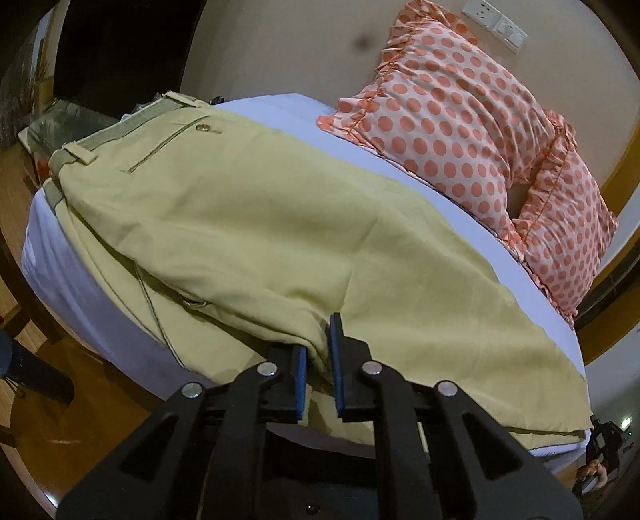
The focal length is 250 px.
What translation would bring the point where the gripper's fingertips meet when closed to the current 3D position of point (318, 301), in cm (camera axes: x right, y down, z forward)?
(0.0, -1.4, 0.3)

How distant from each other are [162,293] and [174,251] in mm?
21

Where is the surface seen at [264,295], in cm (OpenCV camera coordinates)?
(-2.3, 1.4, 10.1)

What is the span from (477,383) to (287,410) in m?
0.17

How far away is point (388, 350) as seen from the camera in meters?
0.14

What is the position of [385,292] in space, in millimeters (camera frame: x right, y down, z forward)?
(44, 20, 158)

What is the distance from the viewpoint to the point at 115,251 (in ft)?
0.32

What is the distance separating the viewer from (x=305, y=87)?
1.677 ft

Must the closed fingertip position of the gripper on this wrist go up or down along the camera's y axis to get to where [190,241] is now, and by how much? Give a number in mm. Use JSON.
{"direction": "up", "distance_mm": 46}

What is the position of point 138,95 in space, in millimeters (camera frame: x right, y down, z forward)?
(-467, -431, 392)

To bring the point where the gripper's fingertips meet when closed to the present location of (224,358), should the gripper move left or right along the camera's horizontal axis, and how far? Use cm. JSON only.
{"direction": "left", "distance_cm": 4.0}

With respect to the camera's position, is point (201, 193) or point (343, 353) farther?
point (201, 193)

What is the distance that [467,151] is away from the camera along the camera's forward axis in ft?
1.20

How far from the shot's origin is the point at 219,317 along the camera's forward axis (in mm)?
98

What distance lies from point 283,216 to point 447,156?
36.7 centimetres

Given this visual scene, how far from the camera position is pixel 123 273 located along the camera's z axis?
0.10 m

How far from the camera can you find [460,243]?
0.25m

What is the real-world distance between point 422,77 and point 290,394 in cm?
51.4

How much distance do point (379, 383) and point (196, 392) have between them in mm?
57

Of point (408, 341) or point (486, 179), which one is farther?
point (486, 179)

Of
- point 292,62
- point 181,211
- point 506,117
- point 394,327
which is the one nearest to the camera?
point 181,211

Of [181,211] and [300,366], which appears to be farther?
[181,211]

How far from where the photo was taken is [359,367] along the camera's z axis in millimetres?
79

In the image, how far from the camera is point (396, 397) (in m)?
0.06

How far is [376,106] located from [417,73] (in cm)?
12.4

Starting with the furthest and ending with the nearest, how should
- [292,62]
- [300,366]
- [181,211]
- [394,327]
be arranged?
[292,62] > [394,327] > [181,211] > [300,366]

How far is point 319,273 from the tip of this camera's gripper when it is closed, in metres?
0.03
